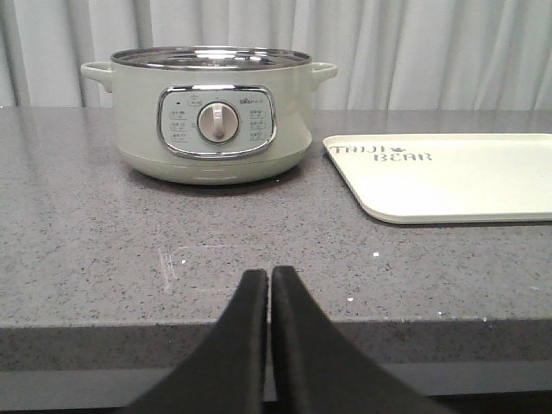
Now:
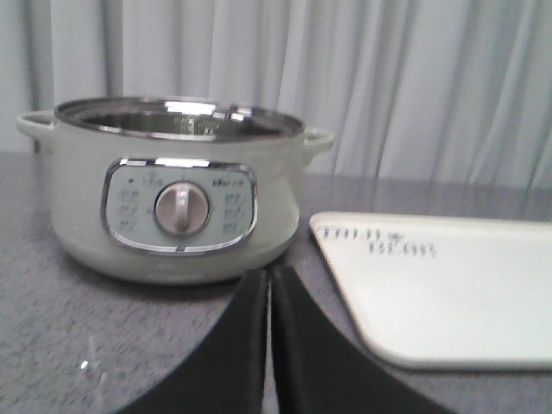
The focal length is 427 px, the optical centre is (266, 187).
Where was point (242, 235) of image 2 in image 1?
[266, 142]
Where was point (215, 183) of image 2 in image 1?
[241, 101]
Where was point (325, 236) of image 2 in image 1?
[336, 153]
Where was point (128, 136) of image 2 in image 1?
[171, 69]
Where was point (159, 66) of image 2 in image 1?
[184, 22]
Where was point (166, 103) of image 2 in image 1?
[195, 52]
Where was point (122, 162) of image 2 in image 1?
[169, 89]
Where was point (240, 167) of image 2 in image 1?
[259, 89]
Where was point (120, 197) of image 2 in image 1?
[171, 116]
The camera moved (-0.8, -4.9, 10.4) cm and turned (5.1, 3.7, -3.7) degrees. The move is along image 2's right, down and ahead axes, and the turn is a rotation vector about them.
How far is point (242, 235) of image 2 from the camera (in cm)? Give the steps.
Match in image 1: (266, 142)
Lens distortion: small
Corrected for the turn = (266, 142) rotated by (-5.1, -3.7, 3.7) degrees = (240, 179)
Parallax in y = 179 - 235 = -56 px
Pixels from centre = 179 - 187 = -8 px
Depth = (focal length * move down - pixels from centre * move ahead) / parallax = (427 * (-4.9) - (-8) * 10.4) / (-56) = (-2092.3 - (-83.2)) / (-56) = -2009.1 / (-56) = 35.9 cm
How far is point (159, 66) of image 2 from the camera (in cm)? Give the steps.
Match in image 1: (184, 22)
Lens distortion: small
Corrected for the turn = (184, 22) rotated by (-5.1, -3.7, 3.7) degrees = (167, 57)
Parallax in y = 57 - 66 = -9 px, too small to triangulate
Depth ~ 73.8 cm
